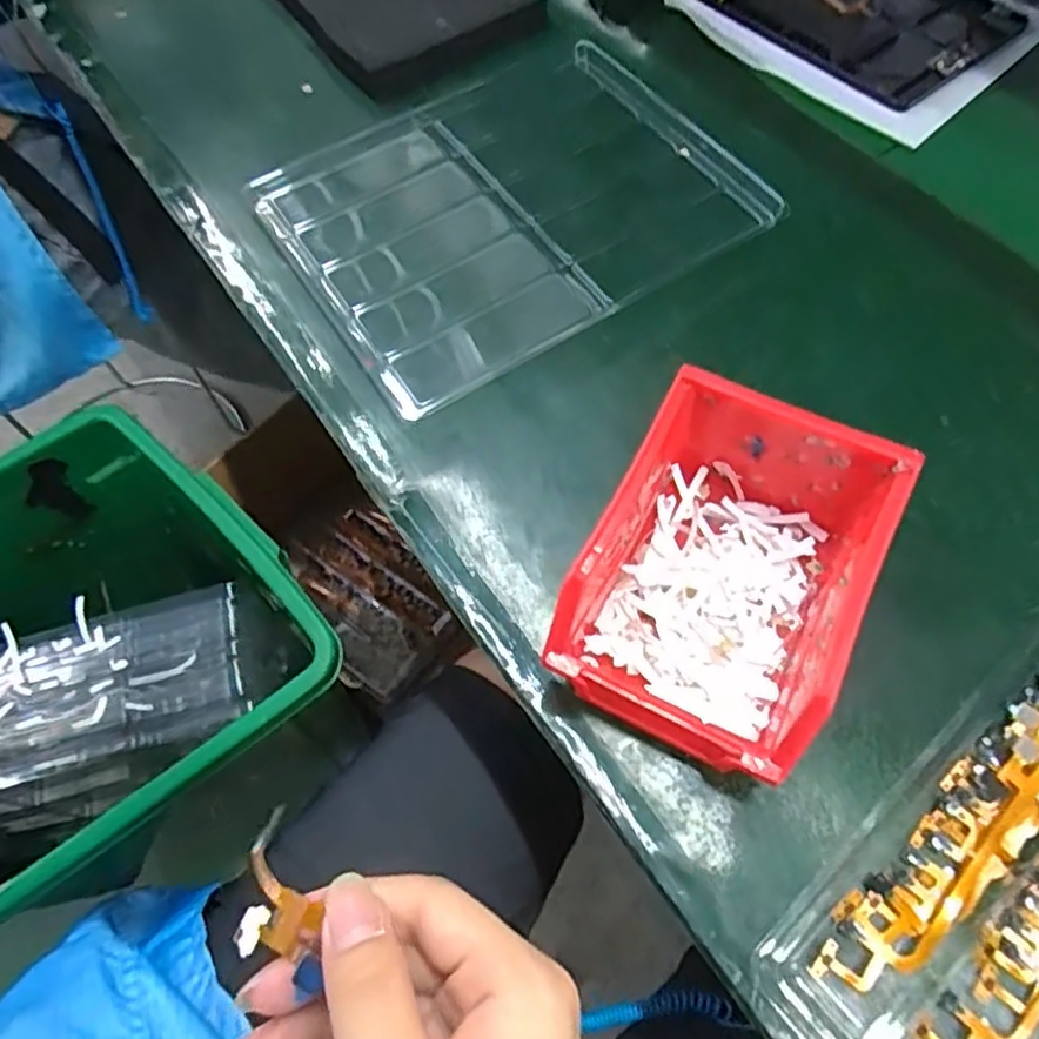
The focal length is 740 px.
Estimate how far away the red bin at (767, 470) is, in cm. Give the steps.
Endpoints: (789, 405), (660, 743)
Real span ≈ 15.4 cm
Span in the image = √((789 − 660)² + (743 − 405)²) = 362 px
Depth = focal length × real span ÷ span in the image = 740 × 15.4 ÷ 362 = 31.5 cm
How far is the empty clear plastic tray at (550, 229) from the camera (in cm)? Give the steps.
Endpoints: (327, 317), (689, 118)
Real span ≈ 26.5 cm
Span in the image = √((689 − 327)² + (317 − 118)²) = 413 px
Depth = focal length × real span ÷ span in the image = 740 × 26.5 ÷ 413 = 47.5 cm
